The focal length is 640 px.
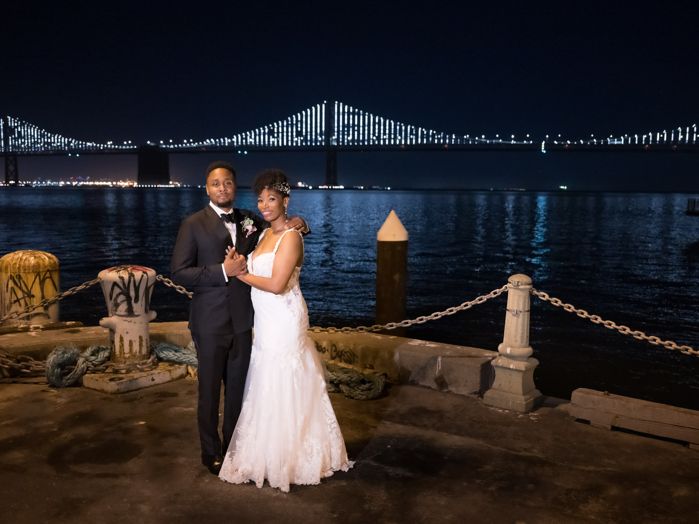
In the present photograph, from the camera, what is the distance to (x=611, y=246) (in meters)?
30.9

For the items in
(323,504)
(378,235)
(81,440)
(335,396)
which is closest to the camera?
(323,504)

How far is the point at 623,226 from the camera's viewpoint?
153ft

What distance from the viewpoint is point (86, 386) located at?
4.59 metres

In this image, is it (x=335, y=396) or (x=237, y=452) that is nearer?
(x=237, y=452)

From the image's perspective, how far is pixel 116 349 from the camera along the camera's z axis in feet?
15.6

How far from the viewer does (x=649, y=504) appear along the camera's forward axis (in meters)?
3.10

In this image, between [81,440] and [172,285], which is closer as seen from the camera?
[81,440]

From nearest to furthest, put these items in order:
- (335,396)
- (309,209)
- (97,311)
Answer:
(335,396), (97,311), (309,209)

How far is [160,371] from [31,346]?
3.66 ft

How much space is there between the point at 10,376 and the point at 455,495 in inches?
138

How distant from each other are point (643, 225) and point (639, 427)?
47915 millimetres

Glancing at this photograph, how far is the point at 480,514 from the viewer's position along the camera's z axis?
2.95 meters

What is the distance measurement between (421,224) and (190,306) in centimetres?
4384

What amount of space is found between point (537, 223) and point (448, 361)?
4651 centimetres

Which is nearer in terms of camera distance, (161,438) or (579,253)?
(161,438)

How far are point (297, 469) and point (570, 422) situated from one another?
1.96 meters

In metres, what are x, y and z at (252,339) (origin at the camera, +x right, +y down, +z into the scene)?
(-0.55, 0.44, 3.58)

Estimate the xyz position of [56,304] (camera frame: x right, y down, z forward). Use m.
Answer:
(-2.76, 0.40, 5.93)

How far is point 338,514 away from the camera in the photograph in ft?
9.53

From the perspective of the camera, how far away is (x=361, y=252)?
27.2 metres

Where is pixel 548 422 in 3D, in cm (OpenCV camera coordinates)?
(129, 104, 415)

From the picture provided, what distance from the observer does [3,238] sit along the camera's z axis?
99.5 feet
